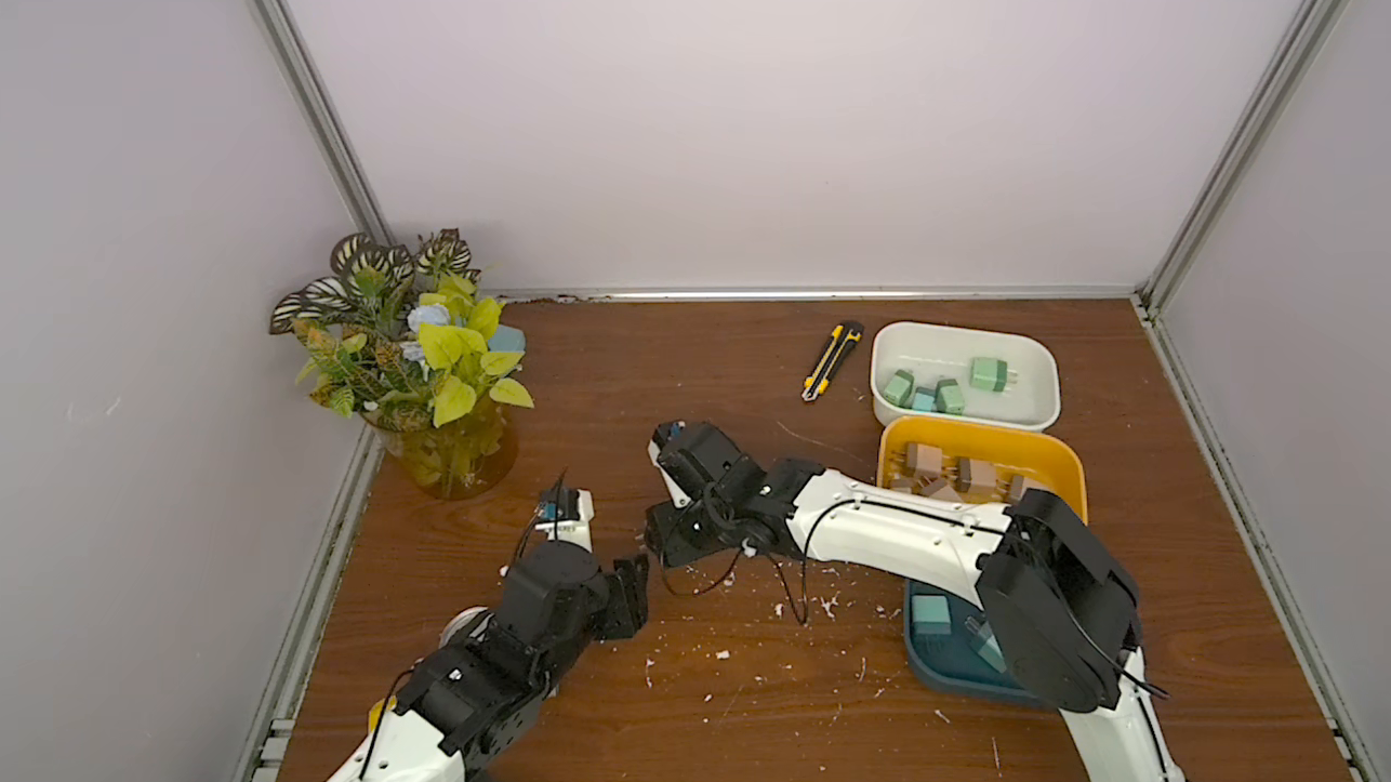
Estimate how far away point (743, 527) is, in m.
0.68
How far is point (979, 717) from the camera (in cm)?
83.1
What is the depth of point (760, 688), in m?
0.86
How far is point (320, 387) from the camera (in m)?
0.88
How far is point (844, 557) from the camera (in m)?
0.63
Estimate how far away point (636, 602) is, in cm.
73.3
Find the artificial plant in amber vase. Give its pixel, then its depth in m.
(429, 357), 0.819 m
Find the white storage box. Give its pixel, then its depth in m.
(954, 373), 1.111 m
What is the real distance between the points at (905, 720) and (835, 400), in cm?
42.9
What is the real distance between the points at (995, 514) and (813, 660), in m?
0.41
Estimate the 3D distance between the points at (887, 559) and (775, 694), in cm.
34.3
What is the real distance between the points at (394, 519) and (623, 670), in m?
0.36
